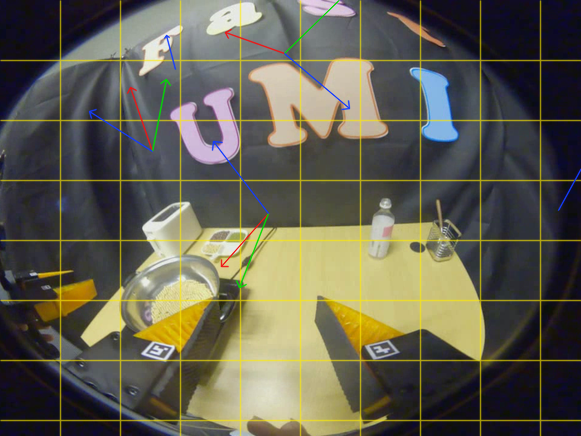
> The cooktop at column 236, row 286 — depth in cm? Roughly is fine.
42
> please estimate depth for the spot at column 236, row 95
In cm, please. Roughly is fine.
47
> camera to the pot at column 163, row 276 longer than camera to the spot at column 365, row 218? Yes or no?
no
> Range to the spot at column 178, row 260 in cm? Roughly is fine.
42
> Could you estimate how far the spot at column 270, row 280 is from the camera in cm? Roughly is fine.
51
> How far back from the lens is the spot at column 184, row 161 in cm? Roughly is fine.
62
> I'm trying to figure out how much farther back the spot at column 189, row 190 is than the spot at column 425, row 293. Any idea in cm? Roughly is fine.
31
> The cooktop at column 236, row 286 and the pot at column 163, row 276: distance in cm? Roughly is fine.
20
